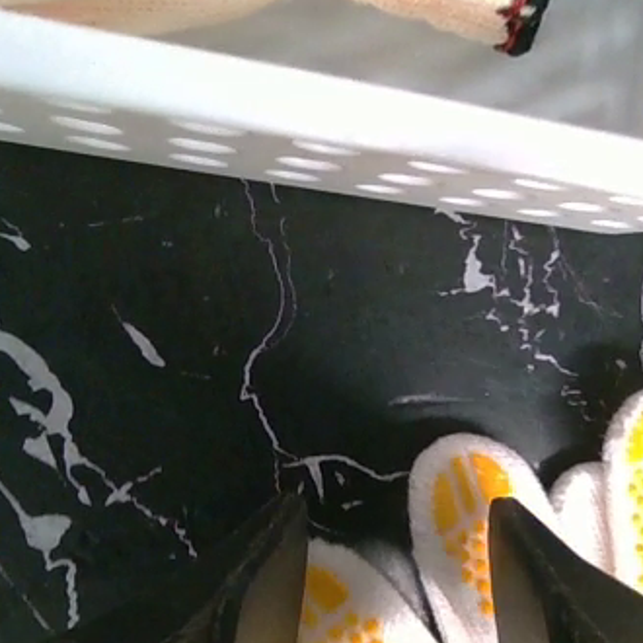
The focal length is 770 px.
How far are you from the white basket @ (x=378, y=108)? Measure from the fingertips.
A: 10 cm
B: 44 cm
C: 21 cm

A

